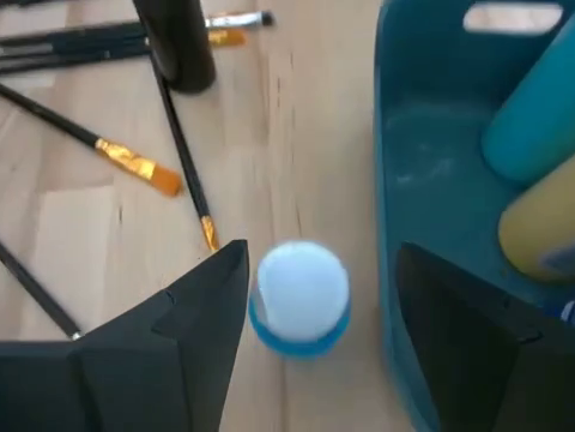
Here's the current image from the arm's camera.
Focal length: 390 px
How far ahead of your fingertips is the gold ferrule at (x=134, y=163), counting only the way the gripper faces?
approximately 13 cm

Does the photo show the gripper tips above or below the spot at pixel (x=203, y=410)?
above

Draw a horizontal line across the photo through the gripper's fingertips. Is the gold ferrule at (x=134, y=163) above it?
yes

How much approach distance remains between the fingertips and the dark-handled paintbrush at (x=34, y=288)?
approximately 8 cm

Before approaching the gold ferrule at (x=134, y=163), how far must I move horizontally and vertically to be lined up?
10 cm left; 1 cm up

